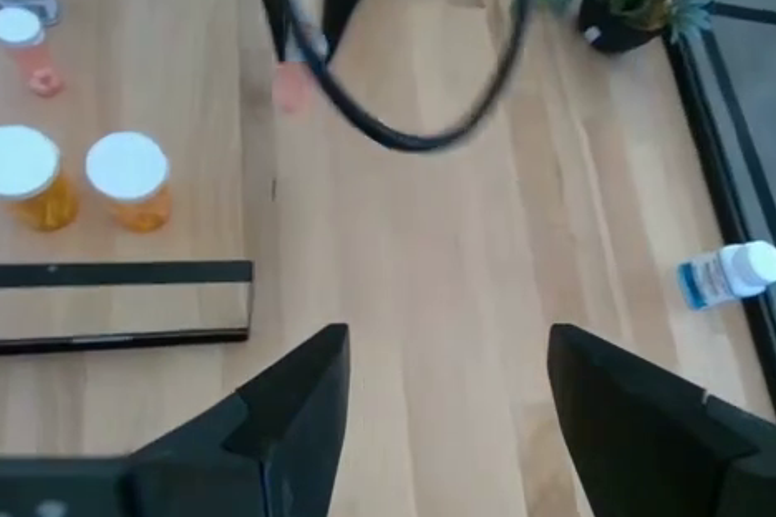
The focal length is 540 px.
### If the screen darkens row by row starting at the top, which of the small orange bottle near (128, 166) or the small pink bottle near (17, 24) goes dark first?
the small pink bottle

### Should the gripper head right in the camera's view if it wants to get sideways closer to the pale-orange bottle near (14, 156)?
no

